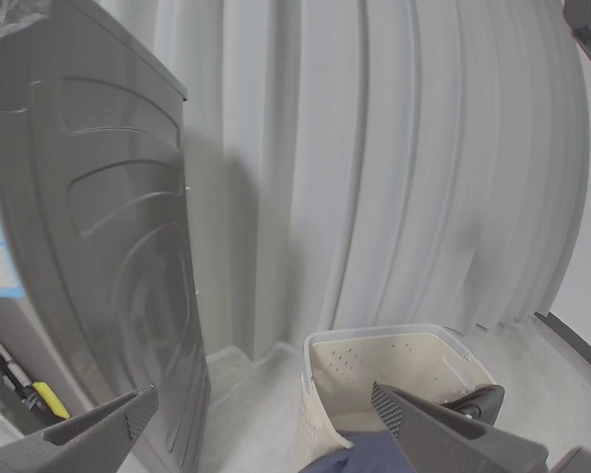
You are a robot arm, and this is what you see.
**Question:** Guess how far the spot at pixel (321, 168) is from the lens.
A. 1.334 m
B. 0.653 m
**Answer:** B

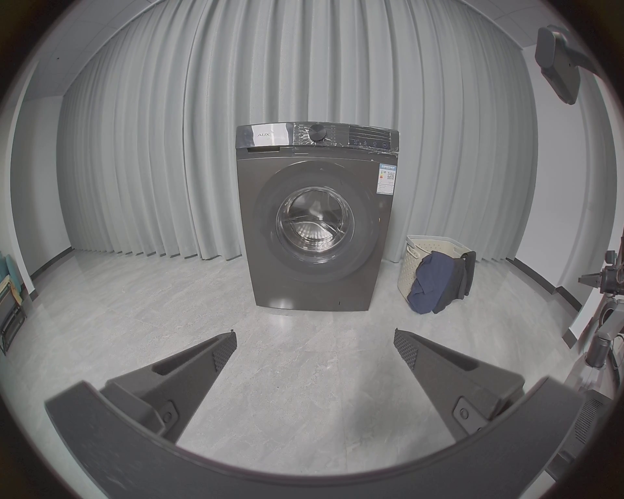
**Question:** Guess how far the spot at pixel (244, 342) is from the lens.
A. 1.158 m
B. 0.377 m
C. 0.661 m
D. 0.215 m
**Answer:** C

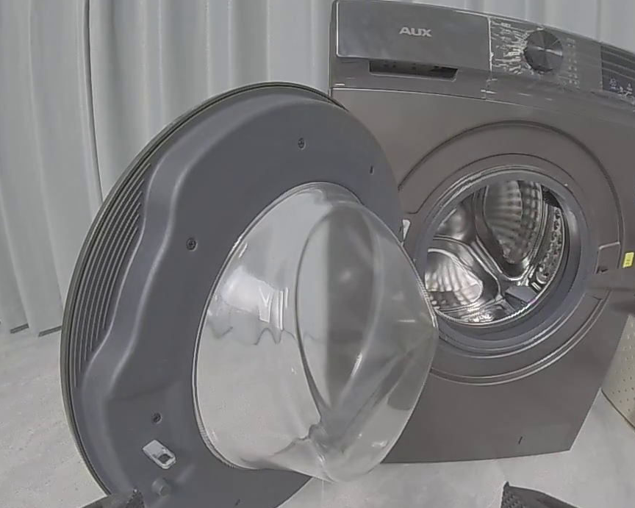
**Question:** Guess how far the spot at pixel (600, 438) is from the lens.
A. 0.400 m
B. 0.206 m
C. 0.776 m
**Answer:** C

